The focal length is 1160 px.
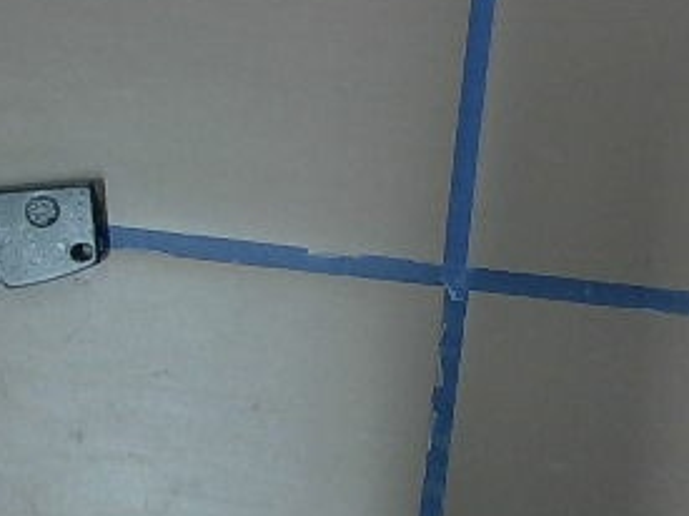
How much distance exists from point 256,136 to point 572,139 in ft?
0.432

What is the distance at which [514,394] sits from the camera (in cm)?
49.0

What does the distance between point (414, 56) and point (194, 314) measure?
0.466 ft

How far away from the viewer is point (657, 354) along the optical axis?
490 millimetres

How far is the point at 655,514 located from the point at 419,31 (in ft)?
0.738

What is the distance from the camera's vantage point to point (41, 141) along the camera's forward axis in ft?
1.583

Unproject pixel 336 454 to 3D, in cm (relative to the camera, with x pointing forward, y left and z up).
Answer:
(49.1, 0.3, -8.2)

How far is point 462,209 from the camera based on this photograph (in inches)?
19.10

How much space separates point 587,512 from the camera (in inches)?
19.43

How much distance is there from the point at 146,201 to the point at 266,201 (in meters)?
0.051

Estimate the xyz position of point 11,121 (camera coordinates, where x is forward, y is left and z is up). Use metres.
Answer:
(0.482, 0.140, 0.057)

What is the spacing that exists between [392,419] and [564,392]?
0.073 metres

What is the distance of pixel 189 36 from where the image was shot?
0.480m

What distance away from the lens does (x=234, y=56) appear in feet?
1.577

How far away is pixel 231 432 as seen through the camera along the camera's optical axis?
49.0 cm

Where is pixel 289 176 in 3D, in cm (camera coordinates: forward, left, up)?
(48.4, 2.3, 3.4)

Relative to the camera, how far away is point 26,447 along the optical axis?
0.490 meters

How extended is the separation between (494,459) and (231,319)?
0.410 feet
